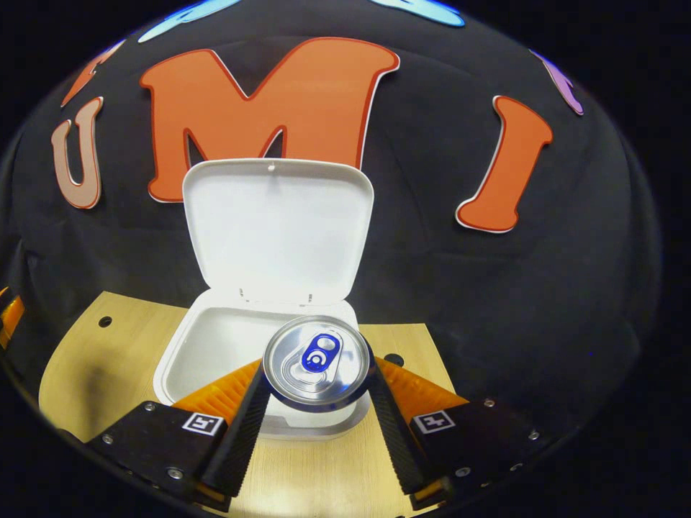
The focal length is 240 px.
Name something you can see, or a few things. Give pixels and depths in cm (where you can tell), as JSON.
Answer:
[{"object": "open bin", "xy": [213, 345], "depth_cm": 25.1}, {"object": "pop can", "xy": [317, 362], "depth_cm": 11.5}, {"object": "light wooden table", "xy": [91, 374]}]

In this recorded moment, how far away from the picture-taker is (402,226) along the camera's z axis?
1.172 ft

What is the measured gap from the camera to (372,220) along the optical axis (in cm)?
34.6

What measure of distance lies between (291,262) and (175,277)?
1.181 feet

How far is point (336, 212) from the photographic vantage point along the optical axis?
0.216 m

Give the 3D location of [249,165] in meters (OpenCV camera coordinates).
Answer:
(-0.081, -0.094, 0.176)

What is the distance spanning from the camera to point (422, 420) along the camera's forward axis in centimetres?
6.4

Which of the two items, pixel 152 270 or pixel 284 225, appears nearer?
pixel 284 225

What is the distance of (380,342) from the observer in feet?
1.772

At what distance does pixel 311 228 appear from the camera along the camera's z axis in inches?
8.83

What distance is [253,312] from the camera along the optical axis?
25.8cm

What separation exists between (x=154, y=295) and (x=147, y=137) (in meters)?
0.479

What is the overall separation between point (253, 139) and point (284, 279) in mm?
201

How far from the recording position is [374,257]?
1.323 feet

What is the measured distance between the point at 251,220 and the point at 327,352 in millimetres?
162

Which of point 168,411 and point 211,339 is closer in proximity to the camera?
point 168,411

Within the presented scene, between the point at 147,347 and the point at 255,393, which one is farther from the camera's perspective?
the point at 147,347

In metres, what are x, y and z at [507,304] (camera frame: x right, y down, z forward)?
(0.420, 0.125, 0.478)
